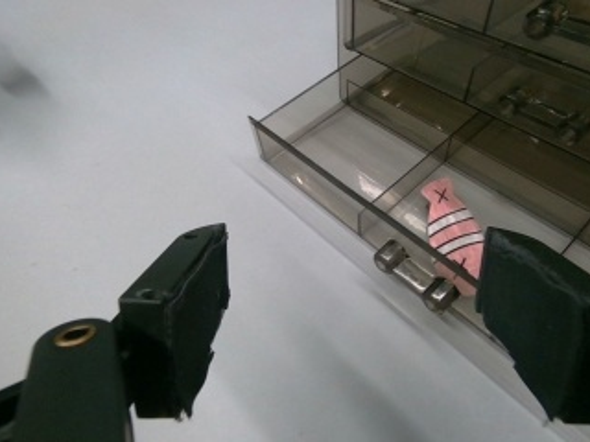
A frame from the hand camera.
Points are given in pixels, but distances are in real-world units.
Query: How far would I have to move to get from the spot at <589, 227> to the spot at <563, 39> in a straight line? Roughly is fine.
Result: 9 centimetres.
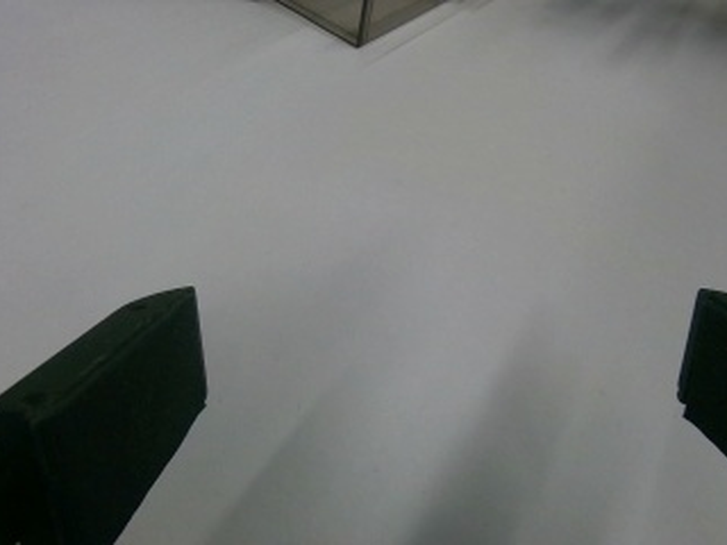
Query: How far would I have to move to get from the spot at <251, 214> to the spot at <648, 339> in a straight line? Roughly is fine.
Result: 14 centimetres.
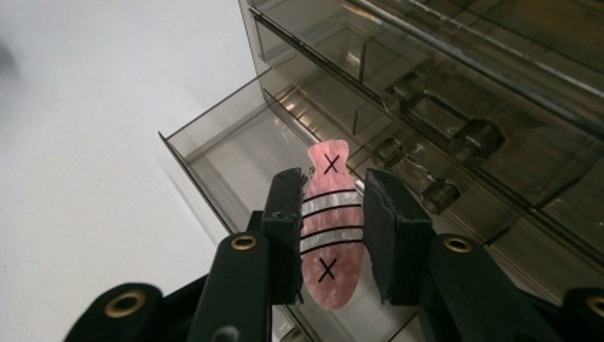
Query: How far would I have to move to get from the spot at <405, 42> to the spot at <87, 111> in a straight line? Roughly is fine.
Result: 23 centimetres.
